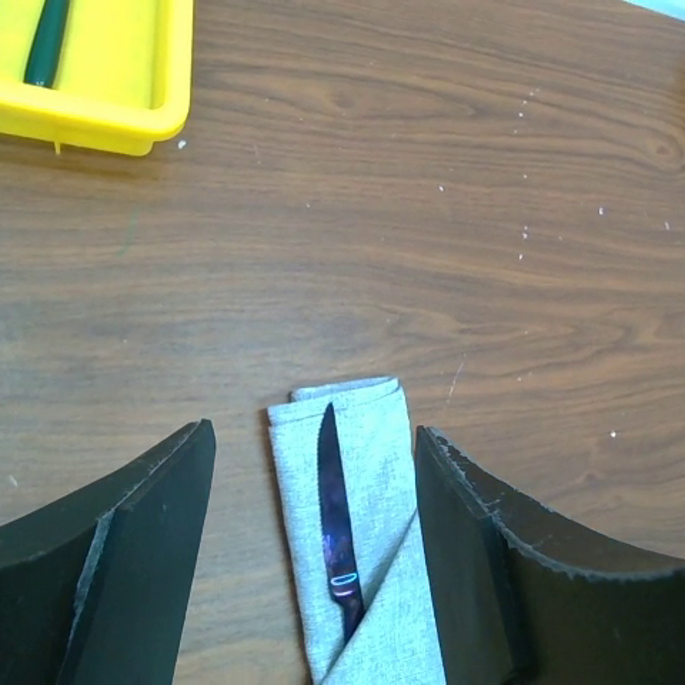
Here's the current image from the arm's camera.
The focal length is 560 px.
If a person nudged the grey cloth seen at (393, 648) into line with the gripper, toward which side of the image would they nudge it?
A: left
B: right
A

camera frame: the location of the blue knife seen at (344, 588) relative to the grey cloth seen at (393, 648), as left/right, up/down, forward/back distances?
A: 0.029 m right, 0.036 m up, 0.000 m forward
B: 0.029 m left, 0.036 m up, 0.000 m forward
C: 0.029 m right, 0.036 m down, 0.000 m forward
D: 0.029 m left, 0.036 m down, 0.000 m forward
B

